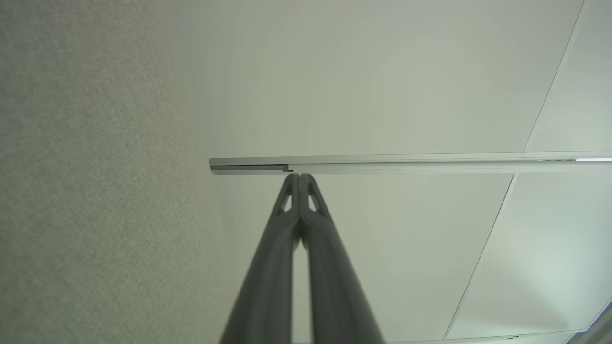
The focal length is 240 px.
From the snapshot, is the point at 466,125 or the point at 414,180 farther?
the point at 414,180

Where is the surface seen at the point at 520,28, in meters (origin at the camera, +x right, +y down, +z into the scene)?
(0.561, -0.352, 0.587)

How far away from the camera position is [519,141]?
72.7cm

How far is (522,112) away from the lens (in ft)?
2.253

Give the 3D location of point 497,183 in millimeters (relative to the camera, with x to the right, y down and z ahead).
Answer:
(663, 72, 797)

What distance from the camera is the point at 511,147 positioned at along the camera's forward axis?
0.738 metres

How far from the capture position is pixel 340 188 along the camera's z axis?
802mm

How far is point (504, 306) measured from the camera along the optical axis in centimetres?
107.8

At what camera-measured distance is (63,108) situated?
154mm

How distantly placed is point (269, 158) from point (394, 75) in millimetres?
435

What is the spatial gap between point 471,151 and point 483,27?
14.01 inches

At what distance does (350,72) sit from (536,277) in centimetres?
123.3

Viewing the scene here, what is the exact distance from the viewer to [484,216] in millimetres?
857

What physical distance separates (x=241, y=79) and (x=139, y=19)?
0.409m

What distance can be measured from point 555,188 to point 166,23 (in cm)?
121.0

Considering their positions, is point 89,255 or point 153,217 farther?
point 153,217

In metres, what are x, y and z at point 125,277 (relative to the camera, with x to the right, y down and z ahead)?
(-0.160, 0.102, 0.202)

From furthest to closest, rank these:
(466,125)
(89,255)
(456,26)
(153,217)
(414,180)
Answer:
(414,180)
(466,125)
(456,26)
(153,217)
(89,255)

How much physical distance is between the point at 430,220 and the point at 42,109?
98.8 cm

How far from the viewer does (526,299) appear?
1.058 meters

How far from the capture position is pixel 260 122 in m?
0.695

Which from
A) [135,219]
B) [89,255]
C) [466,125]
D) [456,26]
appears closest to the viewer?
[89,255]

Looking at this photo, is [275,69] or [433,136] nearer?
[275,69]
